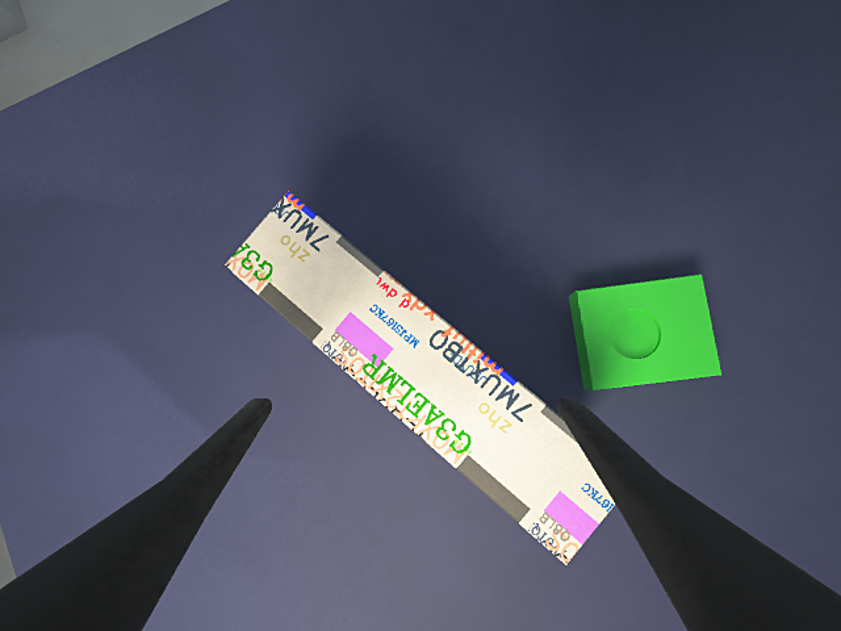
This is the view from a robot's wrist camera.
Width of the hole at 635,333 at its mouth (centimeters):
3
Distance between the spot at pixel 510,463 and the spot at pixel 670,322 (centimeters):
13
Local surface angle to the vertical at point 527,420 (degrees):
90
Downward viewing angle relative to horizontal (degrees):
82
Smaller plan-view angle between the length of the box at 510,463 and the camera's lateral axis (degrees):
40
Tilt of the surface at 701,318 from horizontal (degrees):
0
